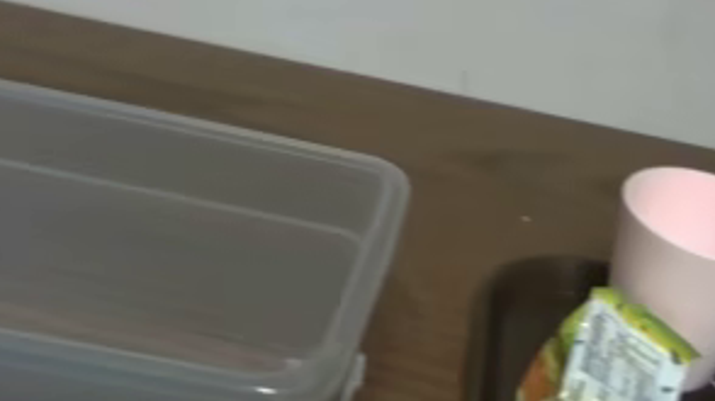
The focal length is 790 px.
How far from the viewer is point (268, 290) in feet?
1.109

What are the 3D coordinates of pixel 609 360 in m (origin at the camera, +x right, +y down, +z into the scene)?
(0.098, 0.063, 0.295)

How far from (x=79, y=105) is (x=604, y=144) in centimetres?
37.7

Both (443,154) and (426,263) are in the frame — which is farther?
(443,154)

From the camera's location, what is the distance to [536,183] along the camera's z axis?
506 millimetres

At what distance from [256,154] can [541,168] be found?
27.0 centimetres

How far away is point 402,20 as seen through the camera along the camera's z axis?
0.603m

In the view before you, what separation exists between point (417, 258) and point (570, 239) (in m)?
0.098

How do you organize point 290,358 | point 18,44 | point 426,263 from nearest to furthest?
point 290,358, point 426,263, point 18,44

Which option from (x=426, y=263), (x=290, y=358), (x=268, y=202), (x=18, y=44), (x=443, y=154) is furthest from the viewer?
(x=18, y=44)

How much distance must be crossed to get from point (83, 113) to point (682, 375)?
0.257m

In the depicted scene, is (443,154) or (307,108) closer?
(443,154)

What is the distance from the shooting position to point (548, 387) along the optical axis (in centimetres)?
30.5

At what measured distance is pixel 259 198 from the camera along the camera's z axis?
12.57 inches

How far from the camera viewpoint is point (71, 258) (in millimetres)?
355

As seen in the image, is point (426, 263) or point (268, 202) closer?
point (268, 202)

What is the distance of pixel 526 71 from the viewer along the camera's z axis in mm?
596

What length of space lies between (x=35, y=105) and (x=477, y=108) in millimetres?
349

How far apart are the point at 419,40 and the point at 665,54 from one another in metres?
0.185

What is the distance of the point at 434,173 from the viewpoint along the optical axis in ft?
1.662

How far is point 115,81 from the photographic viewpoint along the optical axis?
57.9 cm

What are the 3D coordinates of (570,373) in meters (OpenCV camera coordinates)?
(0.080, 0.065, 0.285)

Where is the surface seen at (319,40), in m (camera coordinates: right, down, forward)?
(-0.025, -0.123, 0.629)
